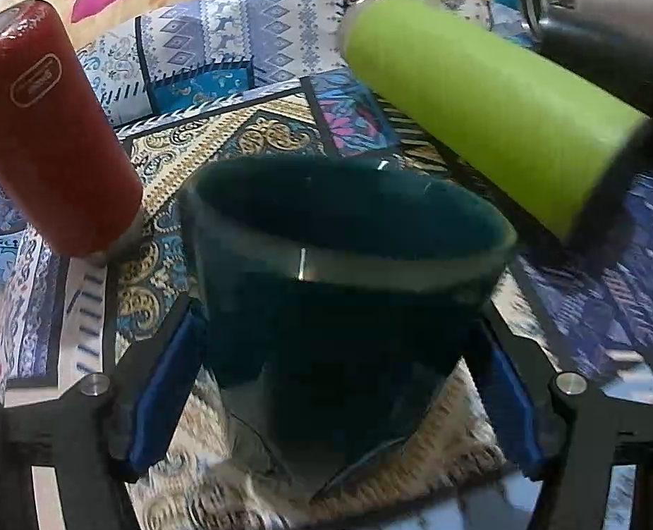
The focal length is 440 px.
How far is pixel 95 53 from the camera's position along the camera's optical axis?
0.378m

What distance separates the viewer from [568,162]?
135mm

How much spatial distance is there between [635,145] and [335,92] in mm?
181

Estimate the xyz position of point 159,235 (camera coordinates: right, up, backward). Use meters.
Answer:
(-0.084, 0.013, -0.208)

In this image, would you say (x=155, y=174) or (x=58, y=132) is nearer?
(x=58, y=132)

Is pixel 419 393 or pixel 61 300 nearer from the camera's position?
pixel 419 393

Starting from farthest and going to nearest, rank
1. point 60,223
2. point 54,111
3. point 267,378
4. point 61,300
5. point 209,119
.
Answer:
point 209,119, point 61,300, point 60,223, point 54,111, point 267,378

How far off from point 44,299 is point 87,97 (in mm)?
110

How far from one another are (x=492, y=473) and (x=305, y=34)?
41.8cm

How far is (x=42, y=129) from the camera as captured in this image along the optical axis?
12.8 centimetres

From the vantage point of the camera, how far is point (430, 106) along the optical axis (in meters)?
0.186

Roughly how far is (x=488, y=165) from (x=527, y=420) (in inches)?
4.97

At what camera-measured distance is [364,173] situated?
128 millimetres

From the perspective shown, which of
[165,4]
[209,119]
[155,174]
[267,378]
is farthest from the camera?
[165,4]

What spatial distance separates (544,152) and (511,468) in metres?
0.114

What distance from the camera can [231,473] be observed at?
0.464 feet

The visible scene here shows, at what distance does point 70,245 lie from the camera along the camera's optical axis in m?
0.175

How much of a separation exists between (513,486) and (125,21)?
495 millimetres

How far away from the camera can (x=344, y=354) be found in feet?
0.262

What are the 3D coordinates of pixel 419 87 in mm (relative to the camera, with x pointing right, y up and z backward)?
(44, 82, -187)

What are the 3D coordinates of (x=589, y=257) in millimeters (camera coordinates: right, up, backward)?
(116, -1, -167)

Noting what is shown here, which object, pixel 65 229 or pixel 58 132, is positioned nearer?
pixel 58 132

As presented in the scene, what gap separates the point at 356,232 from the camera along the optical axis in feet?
0.439
